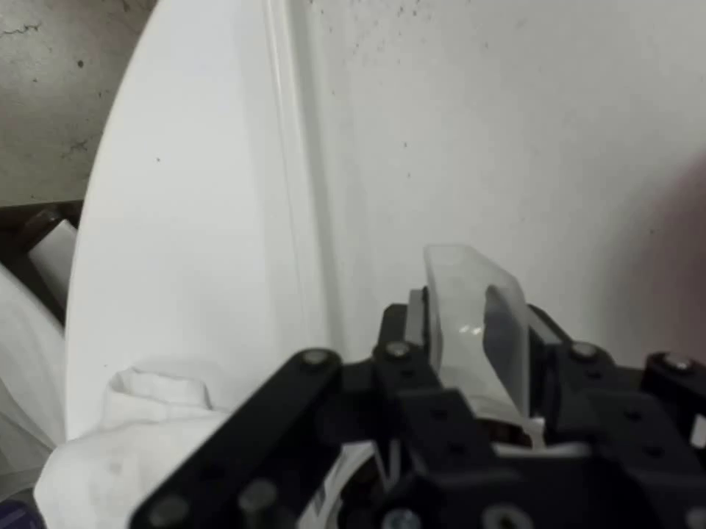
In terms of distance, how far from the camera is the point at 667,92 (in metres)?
0.252

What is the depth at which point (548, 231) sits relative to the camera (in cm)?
26.6

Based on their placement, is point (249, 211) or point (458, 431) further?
point (249, 211)

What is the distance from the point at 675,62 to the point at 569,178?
0.230 feet

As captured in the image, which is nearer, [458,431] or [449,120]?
[458,431]

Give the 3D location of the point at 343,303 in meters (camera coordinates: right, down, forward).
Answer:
(-0.005, 0.020, 0.285)

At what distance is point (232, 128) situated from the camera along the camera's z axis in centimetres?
28.9

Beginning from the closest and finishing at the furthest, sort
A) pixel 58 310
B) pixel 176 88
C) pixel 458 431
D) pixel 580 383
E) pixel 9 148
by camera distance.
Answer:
pixel 458 431 < pixel 580 383 < pixel 176 88 < pixel 58 310 < pixel 9 148

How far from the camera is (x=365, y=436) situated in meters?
0.122

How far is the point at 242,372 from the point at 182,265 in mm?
68

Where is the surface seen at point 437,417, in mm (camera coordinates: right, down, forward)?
(15, 28, 97)

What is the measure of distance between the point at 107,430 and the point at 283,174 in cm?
16.9

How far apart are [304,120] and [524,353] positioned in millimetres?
169

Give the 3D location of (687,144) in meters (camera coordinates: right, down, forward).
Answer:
(0.157, -0.057, 0.253)

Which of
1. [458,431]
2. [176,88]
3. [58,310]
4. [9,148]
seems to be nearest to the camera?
[458,431]

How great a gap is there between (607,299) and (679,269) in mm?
36

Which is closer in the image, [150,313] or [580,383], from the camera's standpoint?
[580,383]

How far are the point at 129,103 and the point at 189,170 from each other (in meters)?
0.050

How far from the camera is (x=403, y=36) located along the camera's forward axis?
26.7 cm

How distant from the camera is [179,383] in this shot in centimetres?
30.1

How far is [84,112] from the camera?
3.627ft

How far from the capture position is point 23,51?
111.0cm

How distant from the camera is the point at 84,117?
1.107m
